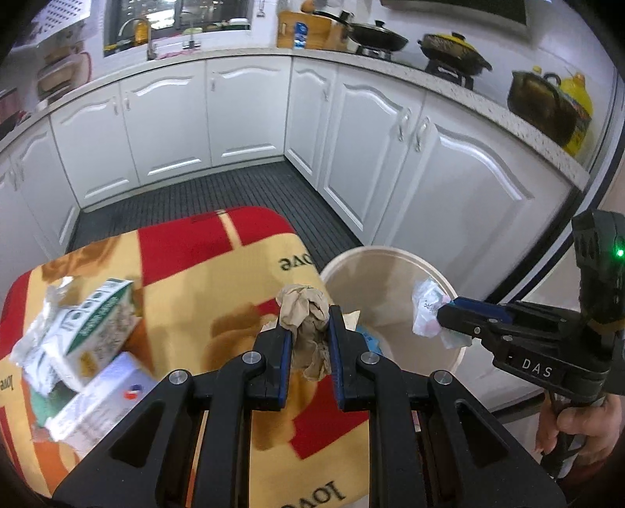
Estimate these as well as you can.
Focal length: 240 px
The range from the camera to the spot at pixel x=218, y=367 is 19.7 cm.
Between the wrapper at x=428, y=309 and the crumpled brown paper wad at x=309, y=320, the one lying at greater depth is the wrapper.
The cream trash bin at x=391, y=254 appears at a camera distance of 42.6 cm.
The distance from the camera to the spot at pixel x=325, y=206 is 122.2 cm.
